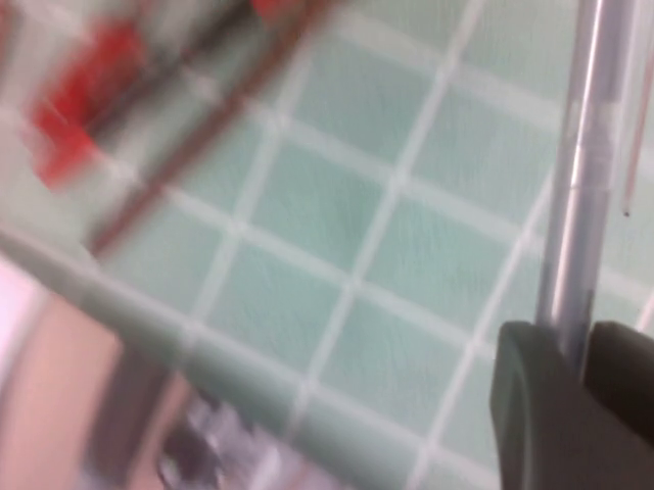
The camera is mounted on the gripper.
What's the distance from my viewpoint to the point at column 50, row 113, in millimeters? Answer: 227 mm
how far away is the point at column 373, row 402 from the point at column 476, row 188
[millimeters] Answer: 87 mm
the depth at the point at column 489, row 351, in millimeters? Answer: 221 mm
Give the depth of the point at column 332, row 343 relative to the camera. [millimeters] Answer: 229 mm
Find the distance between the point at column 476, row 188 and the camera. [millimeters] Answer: 219 mm
